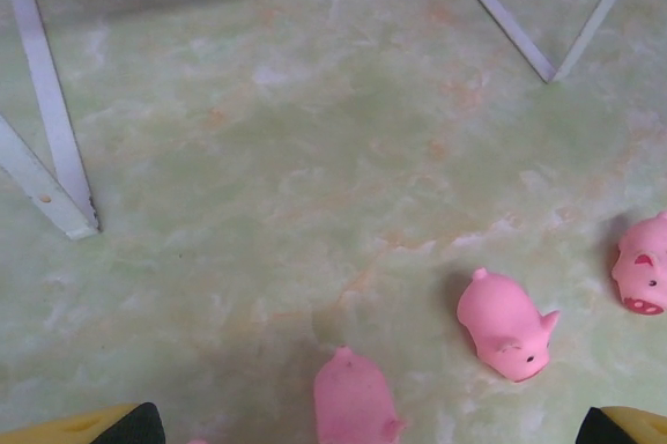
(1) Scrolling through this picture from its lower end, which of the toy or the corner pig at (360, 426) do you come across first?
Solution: the corner pig
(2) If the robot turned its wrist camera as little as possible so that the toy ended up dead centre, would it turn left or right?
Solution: right
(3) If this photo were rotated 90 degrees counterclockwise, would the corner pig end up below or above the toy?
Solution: below
